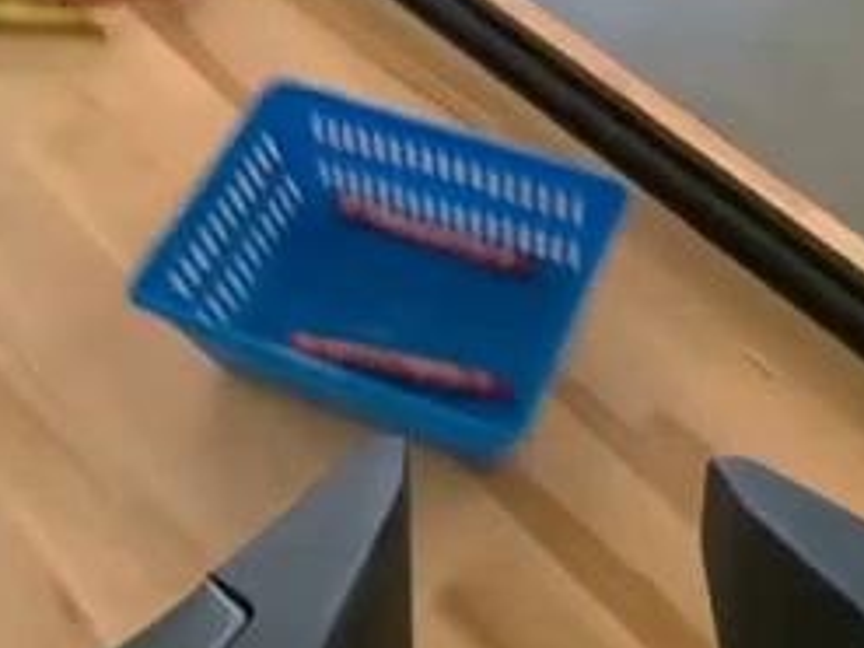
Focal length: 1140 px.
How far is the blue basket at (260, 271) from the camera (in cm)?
43.8
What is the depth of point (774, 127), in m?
1.615
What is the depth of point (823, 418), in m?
0.426
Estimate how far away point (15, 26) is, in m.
0.559
